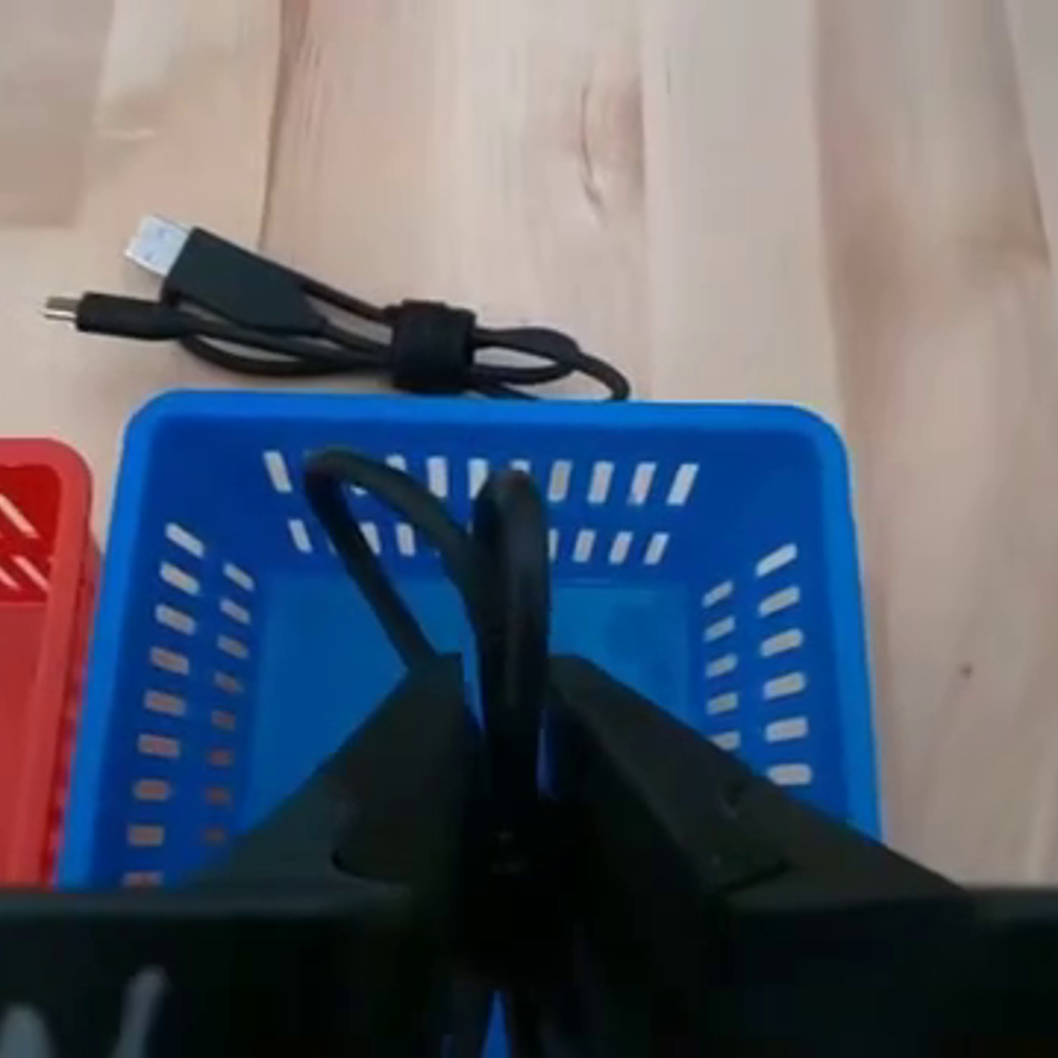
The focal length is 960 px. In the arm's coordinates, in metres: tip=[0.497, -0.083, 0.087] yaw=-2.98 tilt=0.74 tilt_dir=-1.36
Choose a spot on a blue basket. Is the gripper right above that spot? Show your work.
Blue basket: pixel (742, 618)
Where the gripper would land: (512, 703)
Error right in the image ≈ 0.044 m
Error up in the image ≈ 0.027 m
Image right, in the arm's axes = (cos(yaw), sin(yaw)) = (cos(-2.98), sin(-2.98)) = (-0.987, -0.161)
Image up, in the arm's axes = (-sin(yaw), cos(yaw)) = (0.161, -0.987)
Move = error right * image right + error up * image up = 0.044 * (-0.987, -0.161) + 0.027 * (0.161, -0.987) = (-0.039, -0.034) m
New position = tip + move = (0.497, -0.083) + (-0.039, -0.034) = (0.458, -0.117) m
Length of the move = sqrt((-0.039)^2 + (-0.034)^2) = 0.052 m
Lined up (within 0.02 m)? 0.052 >= 0.02, so no
